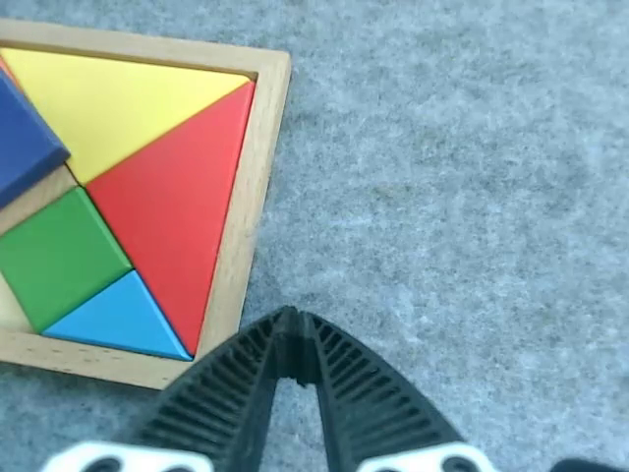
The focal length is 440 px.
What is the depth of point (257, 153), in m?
0.15
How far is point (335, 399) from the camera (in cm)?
8.6
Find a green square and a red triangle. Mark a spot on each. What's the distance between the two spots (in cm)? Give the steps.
Green square: pixel (59, 256), depth ~ 14.0 cm
Red triangle: pixel (178, 217), depth ~ 14.3 cm
Offset across the image ~ 3.8 cm
Depth offset = 14.3 - 14.0 = 0.3 cm
Straight-line distance = sqrt(offset across the image**2 + depth offset**2) = sqrt(3.8**2 + 0.3**2) = 3.8 cm
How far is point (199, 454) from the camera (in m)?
0.07
